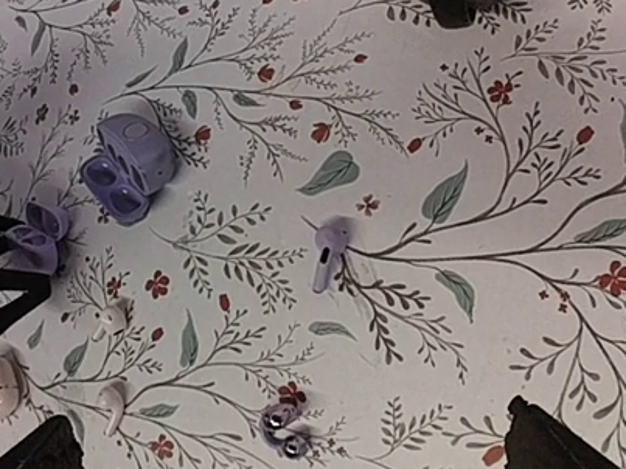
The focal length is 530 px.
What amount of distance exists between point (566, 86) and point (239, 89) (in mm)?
185

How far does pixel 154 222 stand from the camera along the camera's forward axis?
0.312 meters

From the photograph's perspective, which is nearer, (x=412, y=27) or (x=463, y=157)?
(x=463, y=157)

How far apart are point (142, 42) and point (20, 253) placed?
0.571 feet

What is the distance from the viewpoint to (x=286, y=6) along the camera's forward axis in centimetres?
30.6

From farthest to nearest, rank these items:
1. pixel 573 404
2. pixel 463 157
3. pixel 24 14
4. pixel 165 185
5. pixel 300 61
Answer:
pixel 24 14, pixel 165 185, pixel 300 61, pixel 463 157, pixel 573 404

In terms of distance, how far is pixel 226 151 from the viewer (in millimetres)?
302

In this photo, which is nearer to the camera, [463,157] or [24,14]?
[463,157]

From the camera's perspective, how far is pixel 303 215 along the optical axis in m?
0.275

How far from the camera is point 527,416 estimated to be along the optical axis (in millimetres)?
93

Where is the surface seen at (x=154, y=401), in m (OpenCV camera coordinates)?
(-0.090, 0.098, 0.288)

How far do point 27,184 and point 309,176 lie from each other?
0.242 meters

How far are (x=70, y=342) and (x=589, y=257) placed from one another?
308 mm

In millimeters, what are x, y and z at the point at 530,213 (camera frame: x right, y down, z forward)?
(100, -8, 230)

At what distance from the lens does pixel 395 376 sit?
240 mm

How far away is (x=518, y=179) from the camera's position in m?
0.235

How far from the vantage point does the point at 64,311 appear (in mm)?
330
